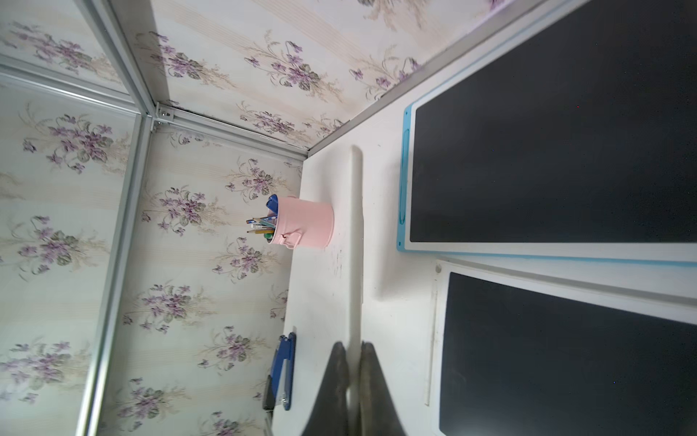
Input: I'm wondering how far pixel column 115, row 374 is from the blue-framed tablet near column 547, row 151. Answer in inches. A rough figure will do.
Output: roughly 35 inches
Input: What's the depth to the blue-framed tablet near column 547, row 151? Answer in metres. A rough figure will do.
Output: The camera is 0.19 metres from the blue-framed tablet near column 547, row 151.
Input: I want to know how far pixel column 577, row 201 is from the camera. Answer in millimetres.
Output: It's about 171 millimetres away.
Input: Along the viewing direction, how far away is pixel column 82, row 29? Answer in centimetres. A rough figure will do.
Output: It's 39 centimetres away.
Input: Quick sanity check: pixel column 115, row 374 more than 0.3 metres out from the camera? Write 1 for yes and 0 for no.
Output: 1
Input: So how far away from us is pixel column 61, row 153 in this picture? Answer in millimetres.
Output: The depth is 516 millimetres.
